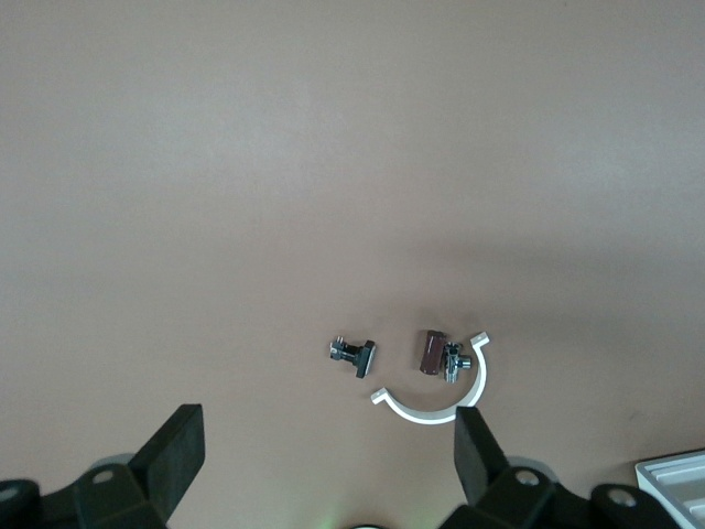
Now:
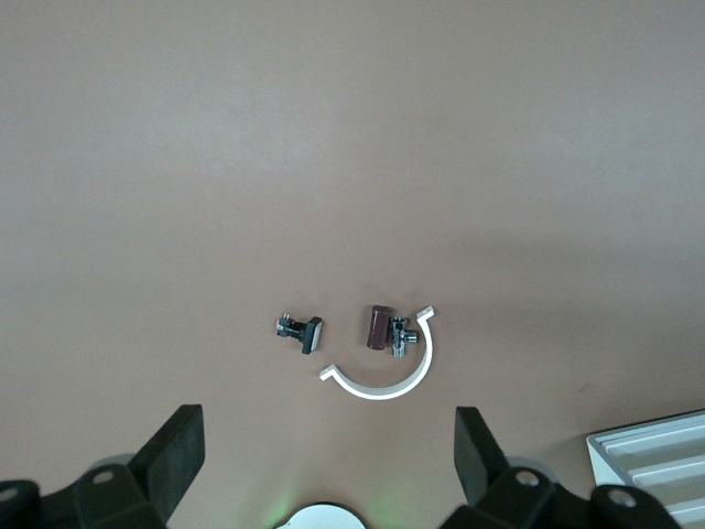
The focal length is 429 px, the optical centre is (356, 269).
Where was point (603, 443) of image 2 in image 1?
[653, 471]
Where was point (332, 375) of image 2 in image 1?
[384, 399]
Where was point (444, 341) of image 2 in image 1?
[496, 366]
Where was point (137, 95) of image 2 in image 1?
[199, 118]
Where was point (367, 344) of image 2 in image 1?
[420, 369]
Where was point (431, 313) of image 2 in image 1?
[486, 340]
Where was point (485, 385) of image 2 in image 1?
[535, 410]
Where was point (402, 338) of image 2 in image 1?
[456, 364]
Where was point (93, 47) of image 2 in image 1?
[158, 71]
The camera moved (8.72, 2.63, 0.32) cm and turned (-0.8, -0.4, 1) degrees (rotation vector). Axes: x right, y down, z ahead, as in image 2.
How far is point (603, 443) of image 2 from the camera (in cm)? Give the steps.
In image 1: (653, 471)
Lens distortion: small
Corrected for the turn = (653, 471) rotated by (0.8, 0.4, -1) degrees = (659, 459)
Parallax in x = 659 - 603 = 56 px
Pixels from centre = 659 - 356 = 303 px
Depth = (focal length * move right - pixels from centre * move ahead) / parallax = (429 * 8.72 - 303 * 0.32) / 56 = (3740.88 - 96.96) / 56 = 3643.92 / 56 = 65.1 cm
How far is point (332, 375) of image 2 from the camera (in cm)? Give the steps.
In image 1: (384, 399)
Lens distortion: small
Corrected for the turn = (384, 399) rotated by (0.8, 0.4, -1) degrees = (389, 392)
Parallax in x = 389 - 332 = 57 px
Pixels from centre = 389 - 356 = 33 px
Depth = (focal length * move right - pixels from centre * move ahead) / parallax = (429 * 8.72 - 33 * 0.32) / 57 = (3740.88 - 10.56) / 57 = 3730.32 / 57 = 65.4 cm
